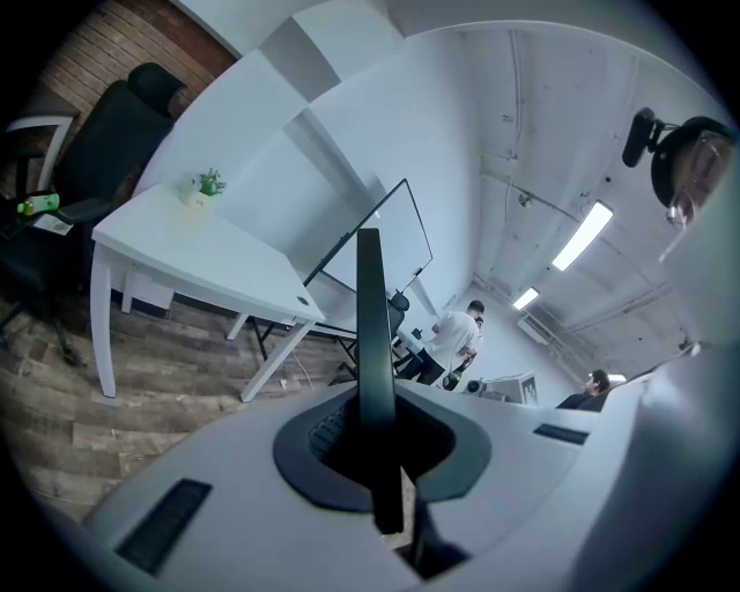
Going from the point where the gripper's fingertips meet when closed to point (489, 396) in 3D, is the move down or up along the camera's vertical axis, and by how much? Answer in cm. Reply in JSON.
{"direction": "down", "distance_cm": 7.9}

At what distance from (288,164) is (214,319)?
1199mm

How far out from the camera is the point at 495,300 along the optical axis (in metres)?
4.40

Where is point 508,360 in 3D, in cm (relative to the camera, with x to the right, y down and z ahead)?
(356.4, 172.9, 376.3)

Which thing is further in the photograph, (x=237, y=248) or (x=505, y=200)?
(x=505, y=200)

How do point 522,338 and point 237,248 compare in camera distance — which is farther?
point 522,338

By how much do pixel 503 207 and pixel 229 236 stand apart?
3102 mm

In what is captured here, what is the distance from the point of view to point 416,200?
1531mm

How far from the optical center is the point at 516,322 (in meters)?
4.01

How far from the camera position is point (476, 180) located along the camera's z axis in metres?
1.91

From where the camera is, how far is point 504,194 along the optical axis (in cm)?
185.9

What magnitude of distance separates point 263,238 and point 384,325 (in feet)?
4.22

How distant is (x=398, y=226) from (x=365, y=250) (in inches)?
54.29

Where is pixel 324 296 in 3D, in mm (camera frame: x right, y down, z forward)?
(-499, 20, 1768)

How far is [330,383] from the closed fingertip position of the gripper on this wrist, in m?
1.73

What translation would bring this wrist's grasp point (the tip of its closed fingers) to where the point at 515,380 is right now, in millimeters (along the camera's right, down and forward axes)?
(161, 49, 51)

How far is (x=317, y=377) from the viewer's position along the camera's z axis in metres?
1.51

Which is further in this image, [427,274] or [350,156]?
[427,274]

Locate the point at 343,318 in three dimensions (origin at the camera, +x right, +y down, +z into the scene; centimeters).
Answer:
(-37.0, 31.0, 222.6)

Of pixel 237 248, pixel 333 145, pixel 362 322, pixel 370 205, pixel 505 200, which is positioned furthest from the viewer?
pixel 505 200

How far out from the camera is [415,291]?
2947 millimetres

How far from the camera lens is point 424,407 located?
7.1 centimetres

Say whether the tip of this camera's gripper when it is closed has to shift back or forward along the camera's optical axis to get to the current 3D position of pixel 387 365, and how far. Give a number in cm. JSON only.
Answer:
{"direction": "back", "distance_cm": 2.5}

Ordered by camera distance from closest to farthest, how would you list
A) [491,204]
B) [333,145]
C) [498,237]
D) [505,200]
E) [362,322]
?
1. [362,322]
2. [333,145]
3. [505,200]
4. [491,204]
5. [498,237]

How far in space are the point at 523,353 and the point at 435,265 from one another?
376.8cm

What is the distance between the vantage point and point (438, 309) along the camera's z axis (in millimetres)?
4248

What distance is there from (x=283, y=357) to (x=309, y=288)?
0.90m
